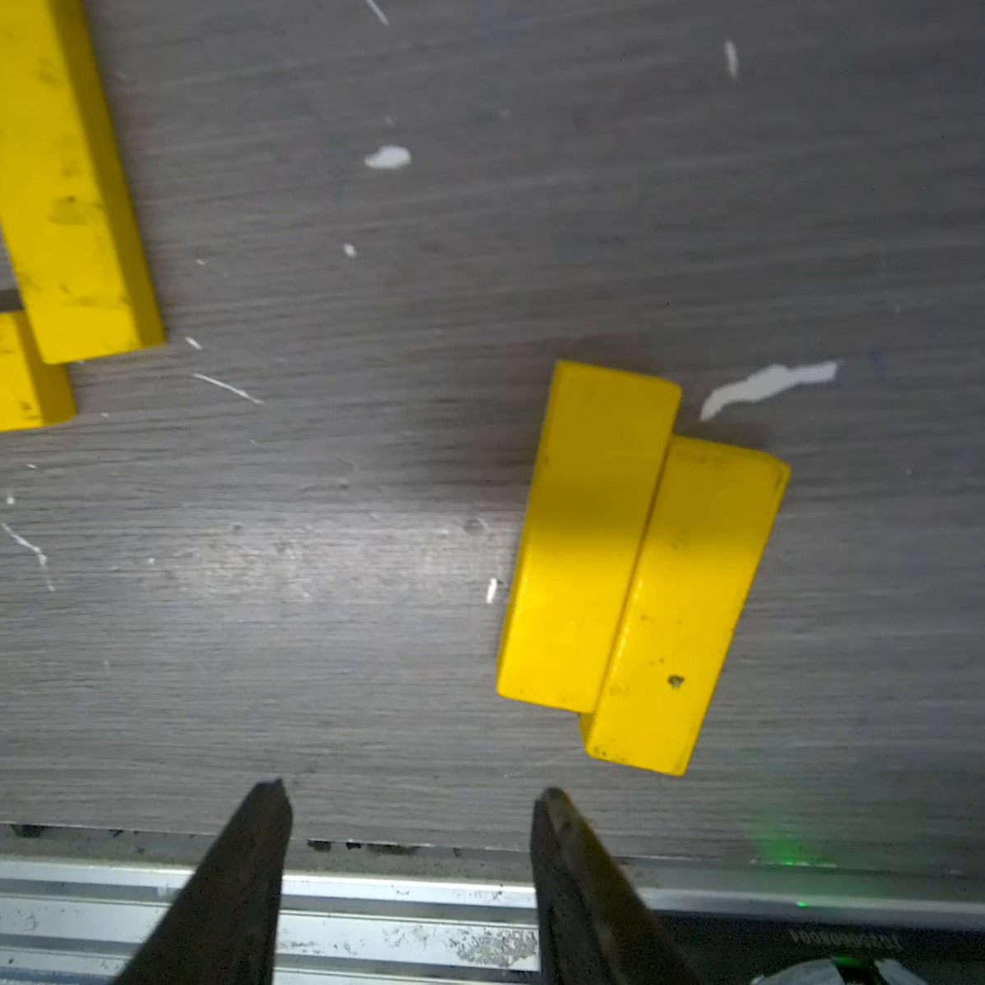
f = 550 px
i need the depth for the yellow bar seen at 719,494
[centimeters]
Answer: 14.1 centimeters
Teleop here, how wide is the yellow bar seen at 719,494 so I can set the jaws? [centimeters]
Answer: 2.9 centimeters
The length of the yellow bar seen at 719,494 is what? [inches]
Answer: 3.6 inches
